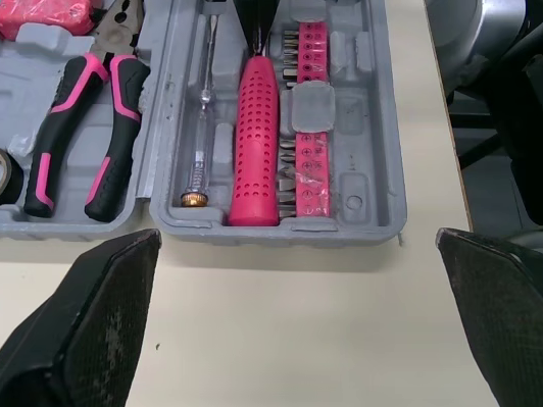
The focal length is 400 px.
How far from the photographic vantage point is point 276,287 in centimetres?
19.2

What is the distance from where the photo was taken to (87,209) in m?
0.19

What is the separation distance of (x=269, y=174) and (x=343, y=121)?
5.8cm

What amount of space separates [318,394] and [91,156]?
0.16m

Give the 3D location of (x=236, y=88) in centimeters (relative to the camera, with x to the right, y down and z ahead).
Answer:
(-1.9, -6.4, 22.4)

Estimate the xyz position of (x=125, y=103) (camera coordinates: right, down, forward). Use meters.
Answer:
(-0.077, -0.053, 0.212)

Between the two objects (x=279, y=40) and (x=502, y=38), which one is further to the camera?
(x=502, y=38)

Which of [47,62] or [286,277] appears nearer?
[286,277]

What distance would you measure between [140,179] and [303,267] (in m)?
0.09

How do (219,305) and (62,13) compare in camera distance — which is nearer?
(219,305)

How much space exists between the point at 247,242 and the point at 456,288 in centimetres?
10.8

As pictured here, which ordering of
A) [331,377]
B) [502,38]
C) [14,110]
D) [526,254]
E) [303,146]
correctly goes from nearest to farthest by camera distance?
[526,254] → [331,377] → [303,146] → [14,110] → [502,38]

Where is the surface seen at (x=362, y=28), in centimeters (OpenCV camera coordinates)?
(5.4, -10.4, 23.7)

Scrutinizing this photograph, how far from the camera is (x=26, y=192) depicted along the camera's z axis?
0.674 ft

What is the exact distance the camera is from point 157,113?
0.21 m

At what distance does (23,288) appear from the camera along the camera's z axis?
19.5 cm

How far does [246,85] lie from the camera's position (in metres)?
0.21

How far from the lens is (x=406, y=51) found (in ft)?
0.81

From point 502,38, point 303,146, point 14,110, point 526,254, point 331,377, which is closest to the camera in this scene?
point 526,254

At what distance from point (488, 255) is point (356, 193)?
0.13 meters

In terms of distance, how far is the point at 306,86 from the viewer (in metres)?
0.21

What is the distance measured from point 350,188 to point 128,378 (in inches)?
6.03

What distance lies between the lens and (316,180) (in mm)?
193
